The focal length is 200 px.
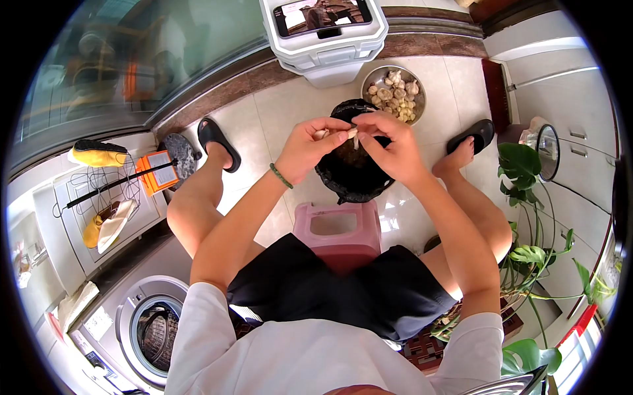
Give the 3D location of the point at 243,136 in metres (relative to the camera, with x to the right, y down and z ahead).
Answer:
(-0.309, -0.282, 0.755)

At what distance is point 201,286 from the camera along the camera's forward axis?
0.920 feet

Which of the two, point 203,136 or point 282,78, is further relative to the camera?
point 203,136

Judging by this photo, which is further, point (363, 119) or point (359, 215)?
point (359, 215)

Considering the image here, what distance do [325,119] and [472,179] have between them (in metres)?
0.790

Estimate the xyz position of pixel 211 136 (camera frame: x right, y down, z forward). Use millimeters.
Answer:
(-431, -276, 703)

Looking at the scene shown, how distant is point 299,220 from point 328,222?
0.379ft

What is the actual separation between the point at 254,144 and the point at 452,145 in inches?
31.43

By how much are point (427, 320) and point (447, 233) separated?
0.231 meters

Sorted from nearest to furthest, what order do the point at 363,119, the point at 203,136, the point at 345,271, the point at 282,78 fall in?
the point at 363,119 < the point at 345,271 < the point at 282,78 < the point at 203,136

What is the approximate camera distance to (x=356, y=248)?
0.550 m

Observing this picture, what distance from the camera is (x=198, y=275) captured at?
0.987ft

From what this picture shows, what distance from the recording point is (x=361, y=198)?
498 mm

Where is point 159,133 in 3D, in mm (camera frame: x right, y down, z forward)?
(-842, -380, 771)

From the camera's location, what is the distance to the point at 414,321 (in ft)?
1.186

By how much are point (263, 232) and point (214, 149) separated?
1.361 ft

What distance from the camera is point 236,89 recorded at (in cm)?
67.5

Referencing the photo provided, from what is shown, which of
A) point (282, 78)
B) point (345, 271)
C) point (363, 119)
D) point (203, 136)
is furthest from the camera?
point (203, 136)

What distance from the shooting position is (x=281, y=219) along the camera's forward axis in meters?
0.849

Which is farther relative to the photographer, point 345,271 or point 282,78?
point 282,78

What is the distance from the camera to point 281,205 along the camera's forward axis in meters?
0.847

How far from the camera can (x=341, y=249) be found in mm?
546

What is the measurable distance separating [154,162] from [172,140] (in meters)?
0.142
